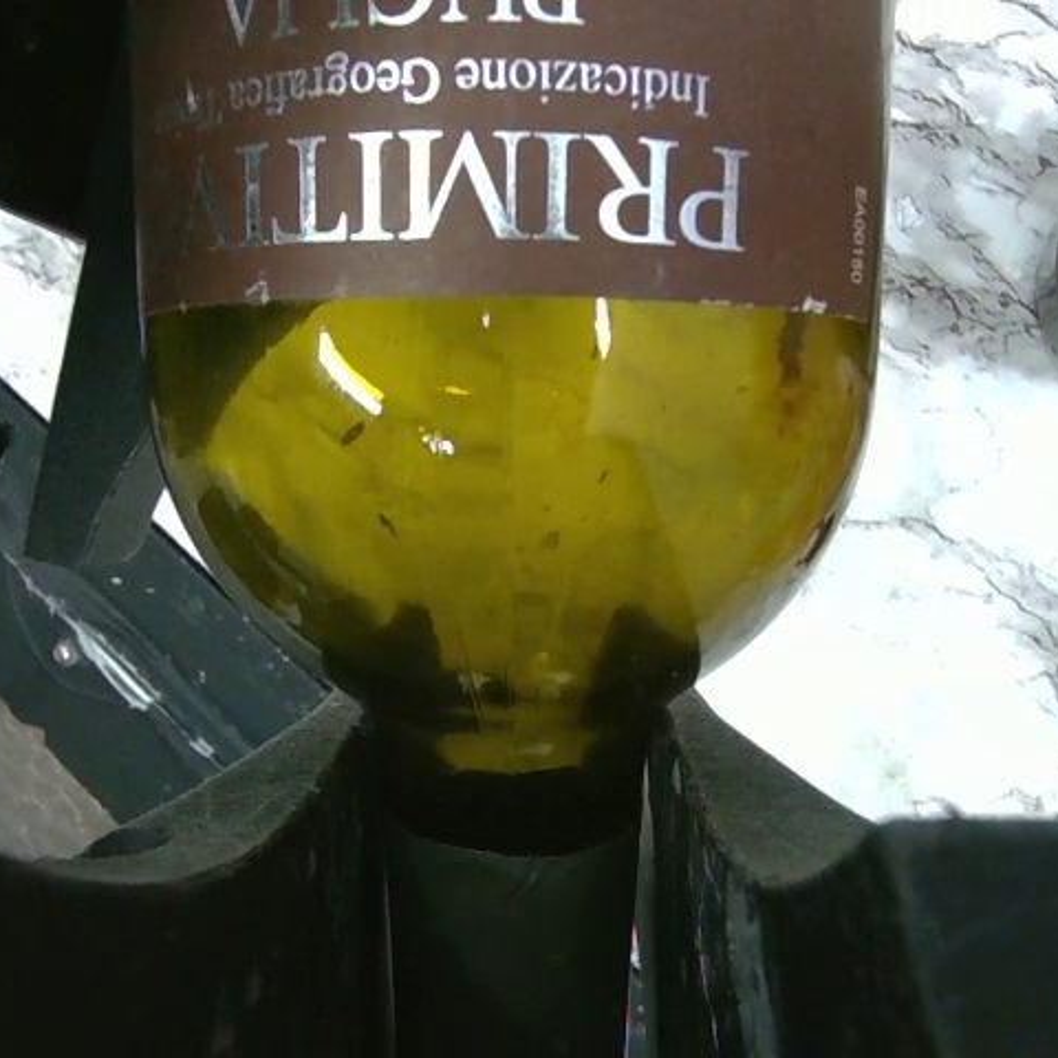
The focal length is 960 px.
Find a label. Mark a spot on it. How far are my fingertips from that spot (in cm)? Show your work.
Where the fingertips would meet: pixel (531, 656), depth ≈ 14.9 cm
Label: pixel (406, 148), depth ≈ 6.7 cm
Forward = object depth - fingertip depth = 6.7 - 14.9 = -8.2 cm
Right of the fingertips ≈ -0.6 cm
Down from the fingertips ≈ -4.6 cm
Total distance = √(forward² + right² + down²) = √((-8.2)² + (-0.6)² + (-4.6)²) = 9.4 cm
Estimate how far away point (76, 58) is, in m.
0.13
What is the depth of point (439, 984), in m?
0.10
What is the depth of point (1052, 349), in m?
0.30
